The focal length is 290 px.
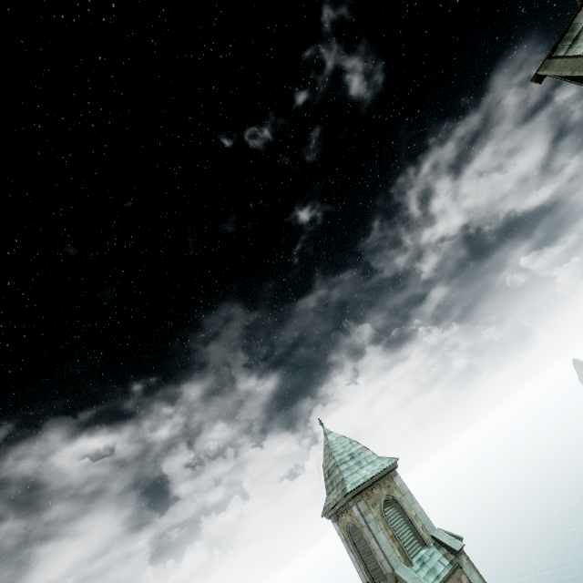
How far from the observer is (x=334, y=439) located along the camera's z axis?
1042 inches

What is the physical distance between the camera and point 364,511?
69.7 ft

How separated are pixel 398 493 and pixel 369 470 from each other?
8.55 feet

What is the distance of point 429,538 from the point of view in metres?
21.0

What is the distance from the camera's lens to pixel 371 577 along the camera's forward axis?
68.9 feet

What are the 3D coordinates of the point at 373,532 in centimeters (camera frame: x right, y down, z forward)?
(569, 1682, 2034)

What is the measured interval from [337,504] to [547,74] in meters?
28.8

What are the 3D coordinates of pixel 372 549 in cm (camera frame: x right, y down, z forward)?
(570, 1826, 2061)

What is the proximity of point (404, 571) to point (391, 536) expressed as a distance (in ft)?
6.29

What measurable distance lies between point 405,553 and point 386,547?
4.36ft

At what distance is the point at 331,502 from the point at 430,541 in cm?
738

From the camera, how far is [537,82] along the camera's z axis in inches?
496

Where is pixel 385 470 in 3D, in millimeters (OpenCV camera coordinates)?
(7661, 14546, 23688)

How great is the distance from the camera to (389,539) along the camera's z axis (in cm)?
2027

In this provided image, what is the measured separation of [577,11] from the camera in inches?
448

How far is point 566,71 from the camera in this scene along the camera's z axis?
11242 mm

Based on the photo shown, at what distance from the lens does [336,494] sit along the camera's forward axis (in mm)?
23375
